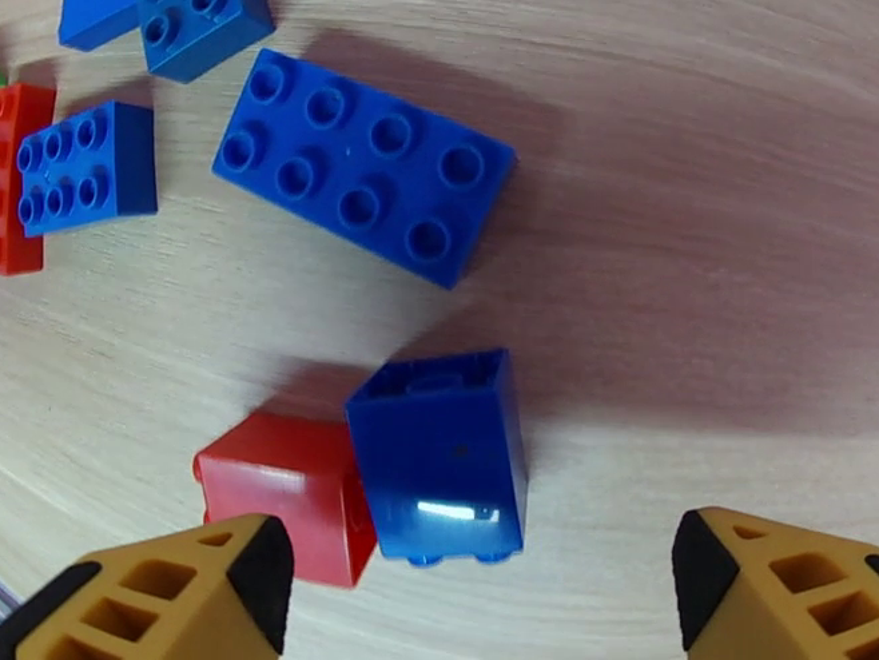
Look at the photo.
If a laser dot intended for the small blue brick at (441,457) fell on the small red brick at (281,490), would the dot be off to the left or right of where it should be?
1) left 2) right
1)
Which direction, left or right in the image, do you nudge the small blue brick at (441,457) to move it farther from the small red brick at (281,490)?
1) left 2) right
2)
